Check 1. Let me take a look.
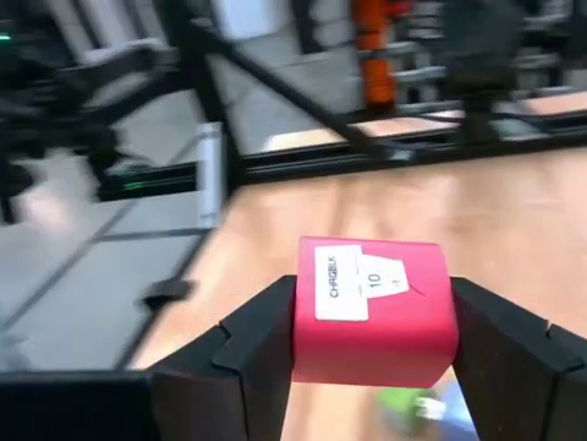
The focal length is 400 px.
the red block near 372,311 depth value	9cm
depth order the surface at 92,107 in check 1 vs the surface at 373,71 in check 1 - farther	The surface at 373,71 in check 1
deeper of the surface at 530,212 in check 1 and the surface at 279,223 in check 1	The surface at 279,223 in check 1
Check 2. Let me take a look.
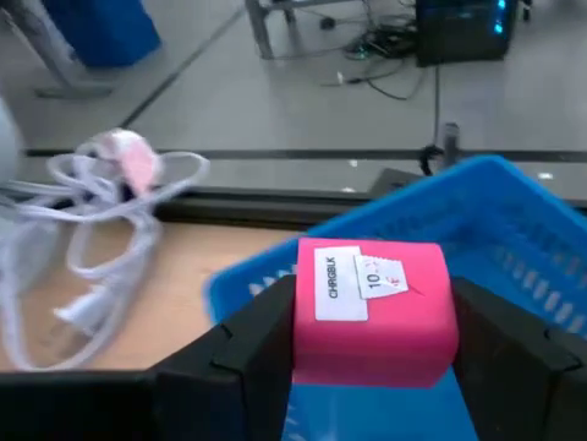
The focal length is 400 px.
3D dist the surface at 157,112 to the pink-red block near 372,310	252cm
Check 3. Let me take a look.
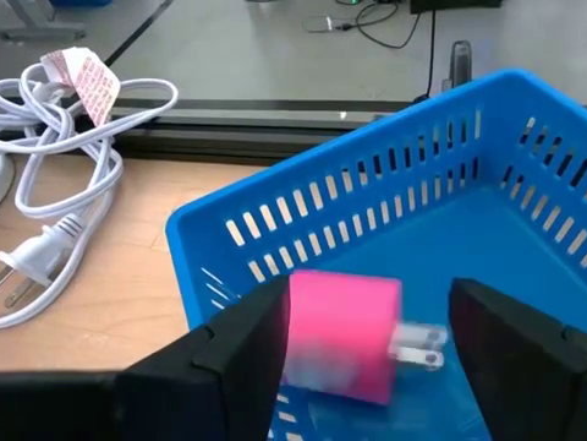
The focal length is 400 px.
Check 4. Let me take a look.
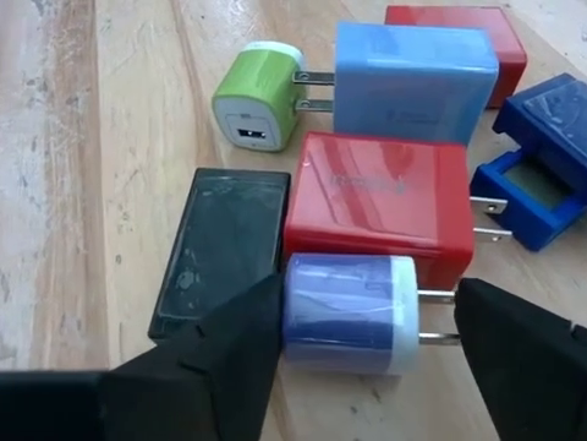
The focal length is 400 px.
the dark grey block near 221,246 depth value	12cm
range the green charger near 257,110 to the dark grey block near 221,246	6cm
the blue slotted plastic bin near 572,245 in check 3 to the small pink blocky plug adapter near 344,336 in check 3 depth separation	3cm
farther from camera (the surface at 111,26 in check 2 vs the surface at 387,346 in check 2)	The surface at 111,26 in check 2
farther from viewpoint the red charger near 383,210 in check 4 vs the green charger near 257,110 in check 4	The green charger
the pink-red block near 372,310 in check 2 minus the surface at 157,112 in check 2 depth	-230cm
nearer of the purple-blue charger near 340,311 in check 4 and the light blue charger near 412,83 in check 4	The purple-blue charger
